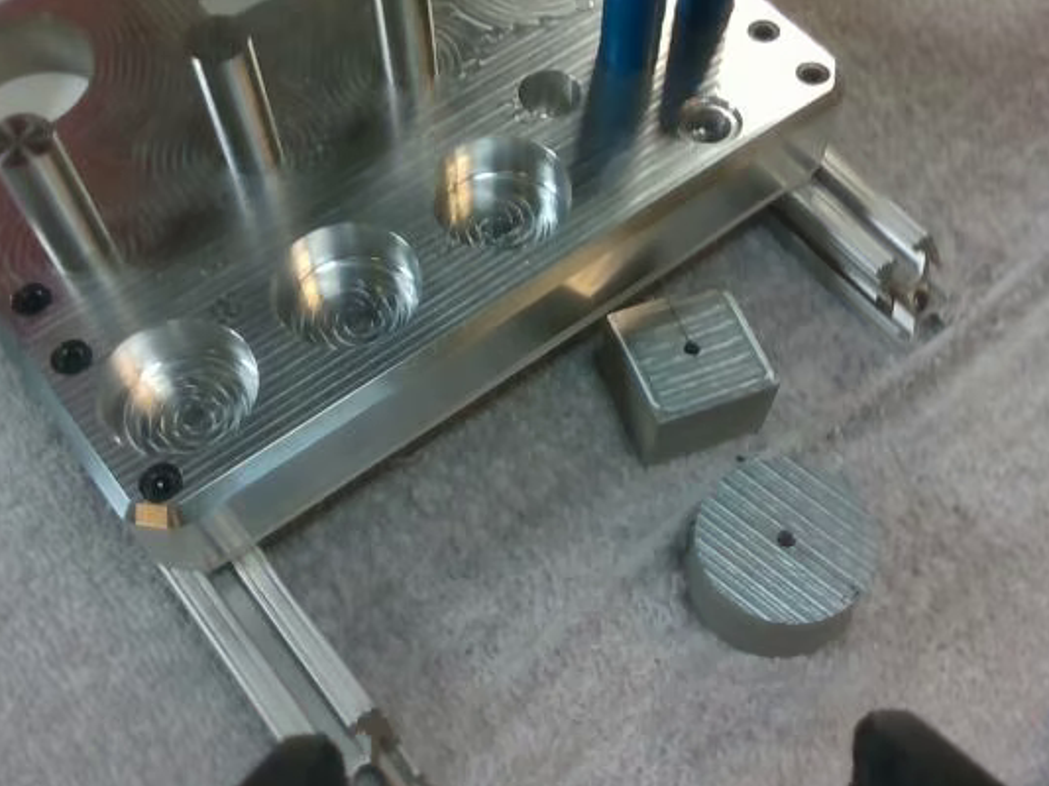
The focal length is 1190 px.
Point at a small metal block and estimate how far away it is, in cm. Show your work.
Position in the image: (692, 380)
Edge pixels: (665, 299), (713, 444)
Apparent size = √((713 − 665)² + (444 − 299)²) = 153 px
Physical size ≈ 4.6 cm
Distance = focal length × physical size ÷ apparent size = 1190 × 4.6 ÷ 153 = 35.8 cm
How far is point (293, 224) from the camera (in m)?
0.335
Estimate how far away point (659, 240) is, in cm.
35.3
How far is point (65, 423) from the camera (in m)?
0.311
